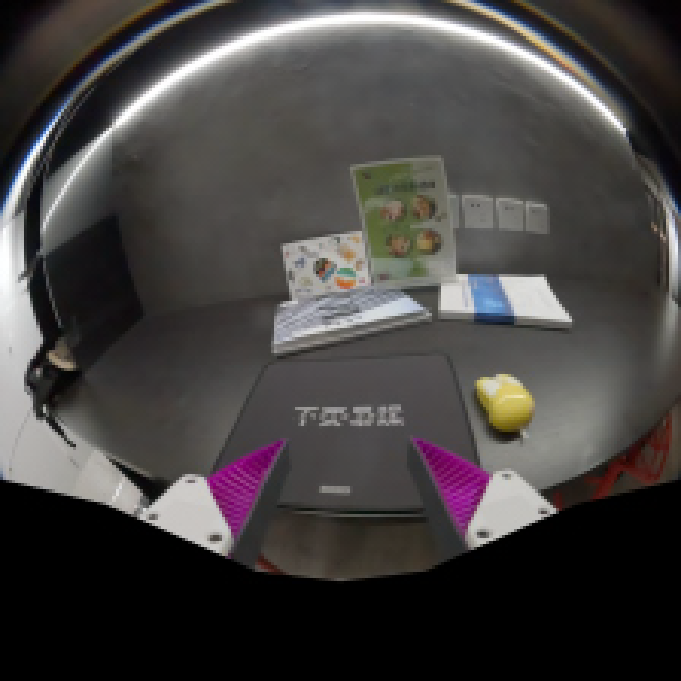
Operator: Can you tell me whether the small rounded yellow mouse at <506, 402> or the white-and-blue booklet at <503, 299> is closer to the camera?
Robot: Of the white-and-blue booklet at <503, 299> and the small rounded yellow mouse at <506, 402>, the one nearer the lens is the small rounded yellow mouse.
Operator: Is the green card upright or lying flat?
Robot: The green card is standing upright.
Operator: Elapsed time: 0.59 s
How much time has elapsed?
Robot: 0.59 s
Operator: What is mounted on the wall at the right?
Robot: A row of white sockets
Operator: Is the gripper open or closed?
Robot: Open
